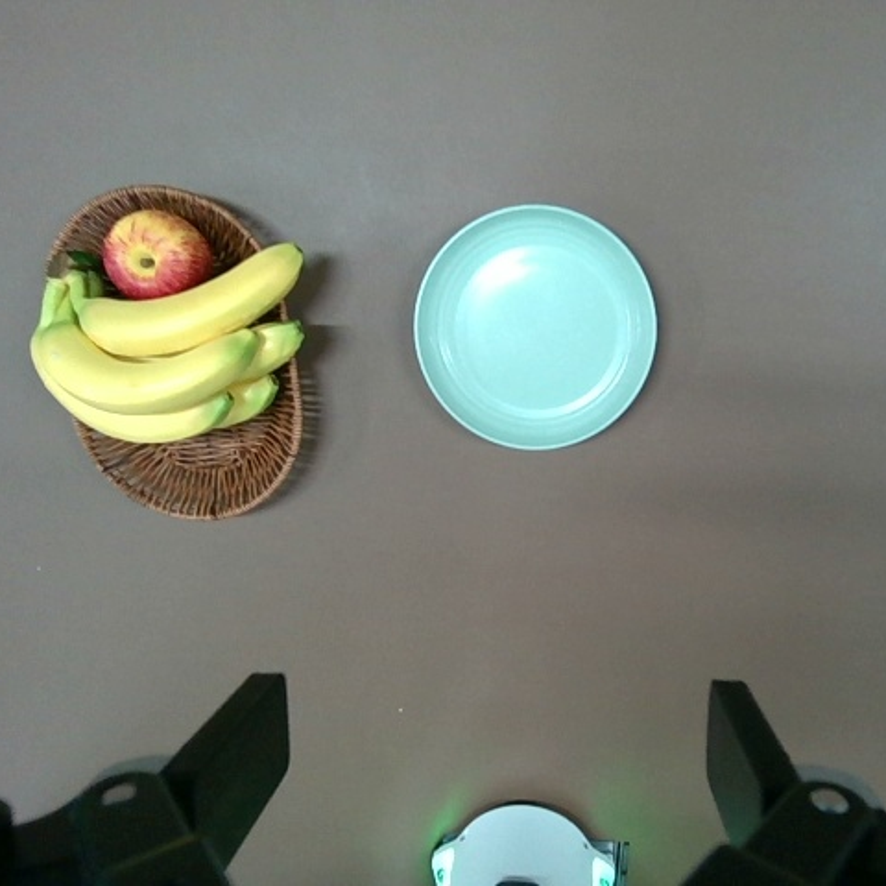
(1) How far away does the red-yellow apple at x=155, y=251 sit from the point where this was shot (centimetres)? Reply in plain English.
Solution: From where the picture was taken, the red-yellow apple at x=155, y=251 is about 53.2cm away.
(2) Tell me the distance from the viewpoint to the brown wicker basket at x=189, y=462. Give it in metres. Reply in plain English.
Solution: The brown wicker basket at x=189, y=462 lies at roughly 0.641m from the camera.
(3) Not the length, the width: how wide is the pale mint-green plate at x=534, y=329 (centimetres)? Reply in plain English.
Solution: The span of the pale mint-green plate at x=534, y=329 from edge to edge is 20.0cm.
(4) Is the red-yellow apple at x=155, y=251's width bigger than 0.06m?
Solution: Yes.
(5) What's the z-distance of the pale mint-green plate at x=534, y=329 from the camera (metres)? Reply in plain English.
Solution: The estimated depth of the pale mint-green plate at x=534, y=329 from the camera is 0.606m.
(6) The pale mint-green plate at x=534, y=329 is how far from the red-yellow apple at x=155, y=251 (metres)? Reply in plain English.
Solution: The straight-line distance between the red-yellow apple at x=155, y=251 and the pale mint-green plate at x=534, y=329 is 0.296m.
